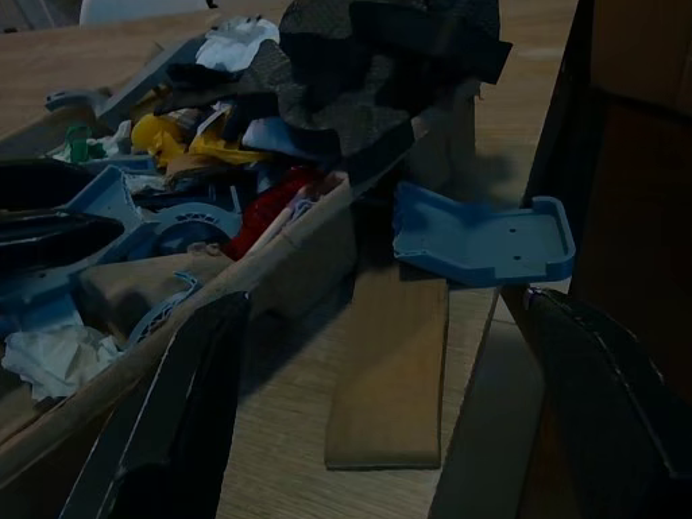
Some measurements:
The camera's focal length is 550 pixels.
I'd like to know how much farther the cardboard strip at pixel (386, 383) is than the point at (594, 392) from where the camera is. The cardboard strip at pixel (386, 383) sits 11.0 cm further back.
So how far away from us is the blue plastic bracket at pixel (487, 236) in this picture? Depth: 24.3 cm.
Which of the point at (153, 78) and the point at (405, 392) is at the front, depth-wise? The nearer one is the point at (405, 392).
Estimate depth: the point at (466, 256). It's roughly 23.3 cm from the lens.
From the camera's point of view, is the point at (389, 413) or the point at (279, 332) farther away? the point at (279, 332)
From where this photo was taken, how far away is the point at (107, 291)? The depth is 22.4 cm.
